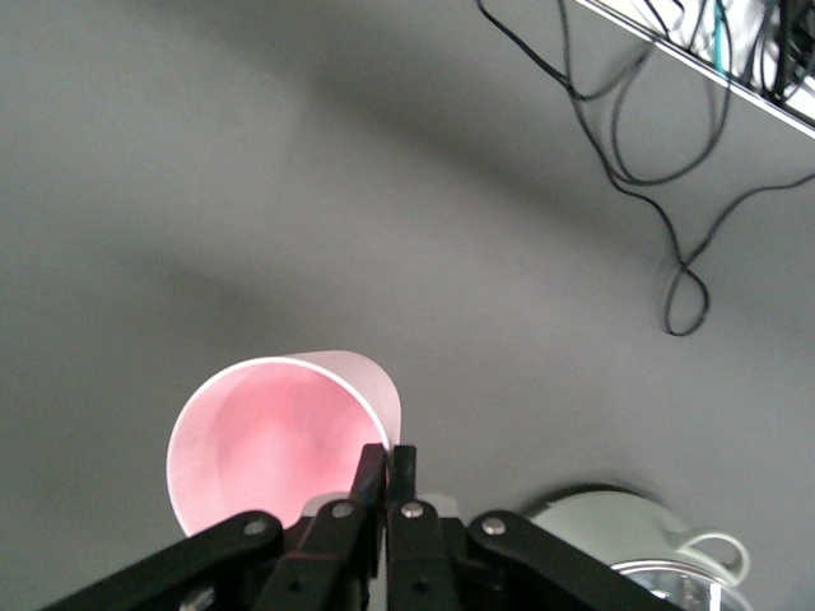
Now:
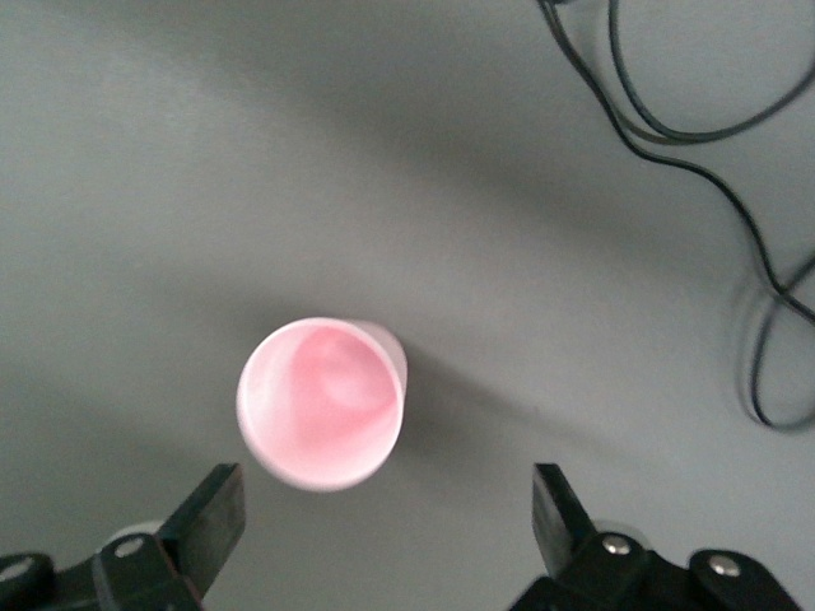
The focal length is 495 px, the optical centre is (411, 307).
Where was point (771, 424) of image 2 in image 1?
[673, 333]
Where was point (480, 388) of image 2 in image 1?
[526, 317]
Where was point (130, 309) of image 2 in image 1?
[316, 270]
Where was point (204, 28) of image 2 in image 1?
[370, 96]
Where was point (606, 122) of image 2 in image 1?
[603, 171]
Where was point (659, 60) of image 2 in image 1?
[632, 138]
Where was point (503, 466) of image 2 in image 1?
[536, 359]
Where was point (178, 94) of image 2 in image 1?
[352, 137]
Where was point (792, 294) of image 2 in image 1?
[688, 267]
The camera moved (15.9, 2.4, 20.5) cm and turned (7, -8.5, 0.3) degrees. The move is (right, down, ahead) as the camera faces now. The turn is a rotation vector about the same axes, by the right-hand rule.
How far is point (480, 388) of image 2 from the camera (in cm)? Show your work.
Match in image 1: (526, 317)
Lens distortion: small
Corrected for the turn = (526, 317) rotated by (-7, 8.5, -0.3) degrees = (609, 379)
Shift in x = 609 - 480 = 129 px
Pixels from centre = 609 - 411 = 198 px
Depth = (focal length * move right - pixels from centre * move ahead) / shift = (495 * 15.9 - 198 * 20.5) / 129 = (7870.5 - 4059) / 129 = 3811.5 / 129 = 29.5 cm
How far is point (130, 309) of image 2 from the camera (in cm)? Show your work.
Match in image 1: (316, 270)
Lens distortion: small
Corrected for the turn = (316, 270) rotated by (-7, 8.5, -0.3) degrees = (391, 331)
Shift in x = 391 - 130 = 261 px
Pixels from centre = 391 - 411 = -20 px
Depth = (focal length * move right - pixels from centre * move ahead) / shift = (495 * 15.9 - (-20) * 20.5) / 261 = (7870.5 - (-410)) / 261 = 8280.5 / 261 = 31.7 cm
